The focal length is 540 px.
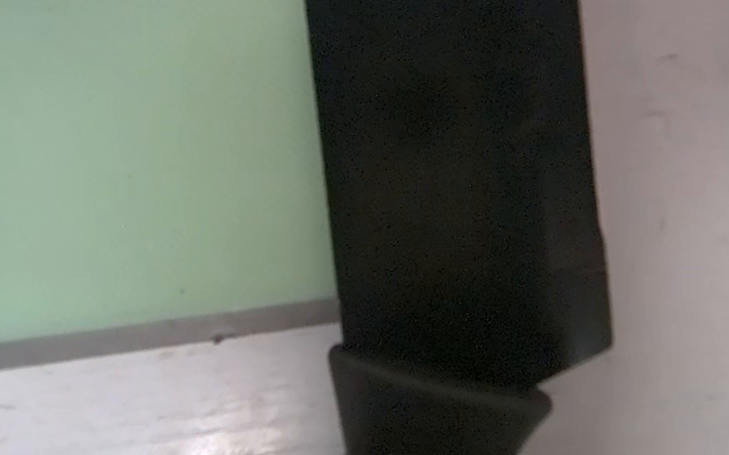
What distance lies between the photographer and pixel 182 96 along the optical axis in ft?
0.311

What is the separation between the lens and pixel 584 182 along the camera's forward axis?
87mm

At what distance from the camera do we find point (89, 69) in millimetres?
95

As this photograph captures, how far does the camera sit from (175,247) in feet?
0.333

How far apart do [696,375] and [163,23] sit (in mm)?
111

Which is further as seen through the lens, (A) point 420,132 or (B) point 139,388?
(B) point 139,388

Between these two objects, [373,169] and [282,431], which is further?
[282,431]

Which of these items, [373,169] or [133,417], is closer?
[373,169]

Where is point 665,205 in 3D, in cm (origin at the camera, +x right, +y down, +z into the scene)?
(5.4, -0.4, 9.2)

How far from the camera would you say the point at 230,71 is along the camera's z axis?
0.093m

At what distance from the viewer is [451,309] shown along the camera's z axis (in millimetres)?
89

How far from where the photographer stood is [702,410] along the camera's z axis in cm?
9.9

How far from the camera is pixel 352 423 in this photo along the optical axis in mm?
86

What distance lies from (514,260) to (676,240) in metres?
0.033

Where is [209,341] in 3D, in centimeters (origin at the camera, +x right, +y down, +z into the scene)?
(-2.8, 1.9, 10.6)

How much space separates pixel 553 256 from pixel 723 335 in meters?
0.039

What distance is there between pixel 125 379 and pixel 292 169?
5.0 cm

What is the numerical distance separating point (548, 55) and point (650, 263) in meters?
0.040

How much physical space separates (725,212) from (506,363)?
47mm

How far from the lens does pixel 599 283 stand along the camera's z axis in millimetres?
91

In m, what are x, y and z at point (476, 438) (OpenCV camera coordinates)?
(0.017, 0.029, 0.082)
